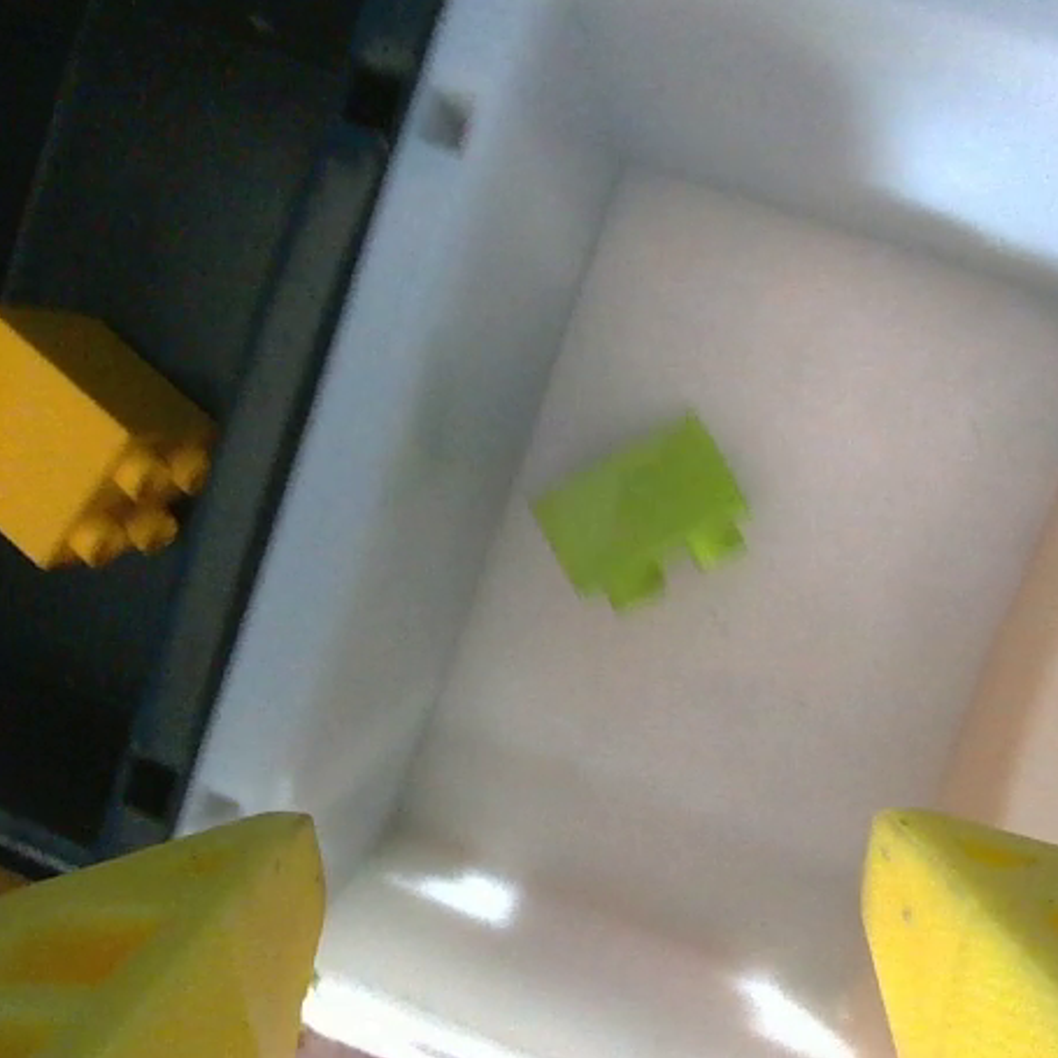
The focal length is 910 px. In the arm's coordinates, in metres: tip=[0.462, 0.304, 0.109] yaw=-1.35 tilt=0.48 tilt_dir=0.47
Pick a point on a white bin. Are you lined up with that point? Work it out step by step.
White bin: pixel (954, 224)
Going straight down, the gripper lands at: (647, 694)
Gap right in the picture: about 0.054 m
Gap up in the picture: about 0.084 m
Picture right, in the arm's axes = (cos(yaw), sin(yaw)) = (cos(-1.35), sin(-1.35)) = (0.219, -0.976)
Picture up, in the arm's axes = (-sin(yaw), cos(yaw)) = (0.976, 0.219)
Move = gap right * picture right + gap up * picture up = 0.054 * (0.219, -0.976) + 0.084 * (0.976, 0.219) = (0.094, -0.034) m
Target = tip + move = (0.462, 0.304) + (0.094, -0.034) = (0.556, 0.270) m
Length of the move = sqrt(0.094^2 + (-0.034)^2) = 0.100 m
Lined up (within 0.02 m)? 0.100 >= 0.02, so no
